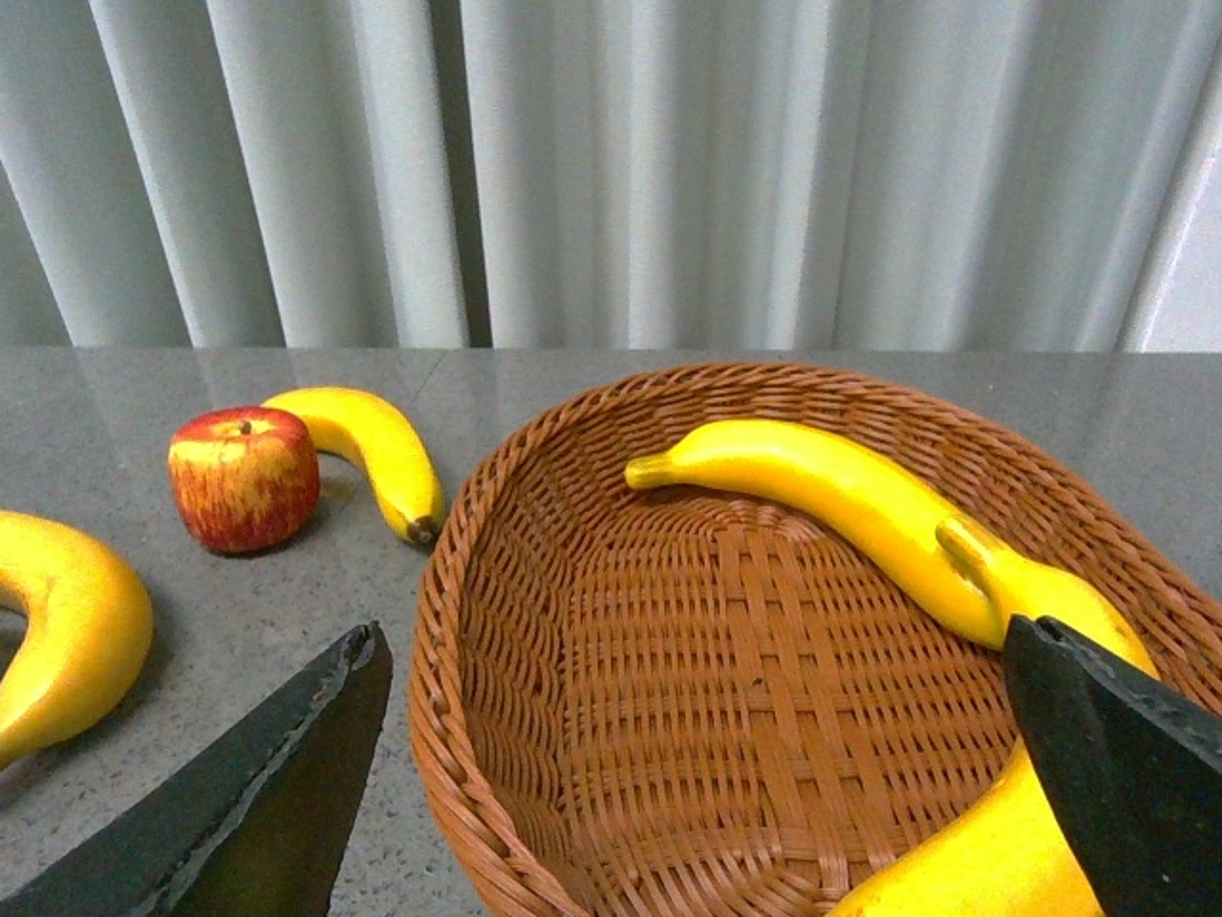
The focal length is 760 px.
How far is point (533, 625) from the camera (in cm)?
30.1
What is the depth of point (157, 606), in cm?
34.5
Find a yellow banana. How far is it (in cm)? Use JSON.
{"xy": [999, 860], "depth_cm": 18.0}
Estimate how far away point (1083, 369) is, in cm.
57.7
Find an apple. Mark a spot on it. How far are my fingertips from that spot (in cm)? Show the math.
Where the fingertips would meet: at (672, 638), depth: about 10.0 cm
Apple: at (243, 463), depth: about 35.6 cm
Ahead = object depth - fingertip depth = 35.6 - 10.0 = 25.6 cm
Right of the fingertips: about -18.1 cm
Down from the fingertips: about -2.5 cm
Total distance = sqrt(ahead^2 + right^2 + down^2) = sqrt(25.6^2 + (-18.1)^2 + (-2.5)^2) = 31.5 cm
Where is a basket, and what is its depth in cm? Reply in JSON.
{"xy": [684, 707], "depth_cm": 27.7}
